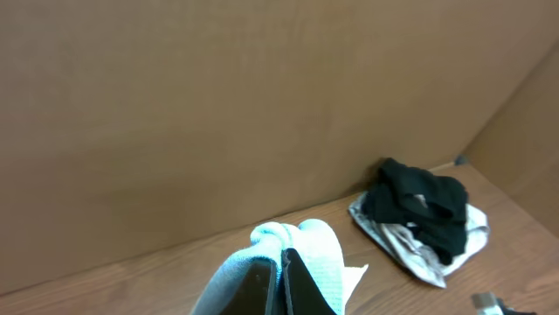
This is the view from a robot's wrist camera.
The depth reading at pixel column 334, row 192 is 776 mm.
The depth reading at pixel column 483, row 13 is 500 mm.
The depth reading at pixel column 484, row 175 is 951 mm.
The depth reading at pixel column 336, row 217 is 763 mm.
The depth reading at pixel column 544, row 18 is 599 mm.
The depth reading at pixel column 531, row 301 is 656 mm.
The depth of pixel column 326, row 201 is 791 mm.
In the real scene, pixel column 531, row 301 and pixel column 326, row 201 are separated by 522 mm, point to point.
